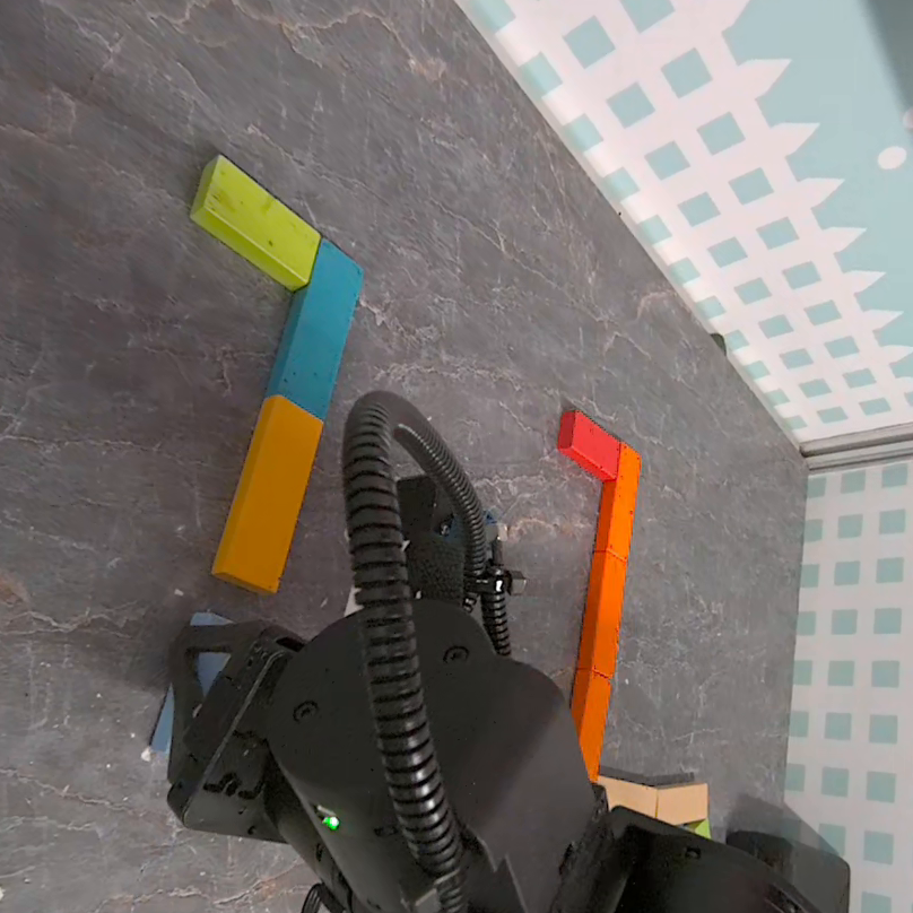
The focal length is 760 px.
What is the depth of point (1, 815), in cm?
29.4
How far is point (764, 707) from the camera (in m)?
0.828
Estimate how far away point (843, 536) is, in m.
0.961
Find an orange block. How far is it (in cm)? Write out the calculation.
Pixel: (609, 570)
Endpoints: (596, 672), (608, 553)
Apparent size = sqrt((608 - 596)**2 + (672 - 553)**2) = 120 px
Physical size ~ 8.8 cm
Distance from the camera = focal length * physical size / apparent size = 760 * 8.8 / 120 = 55.7 cm
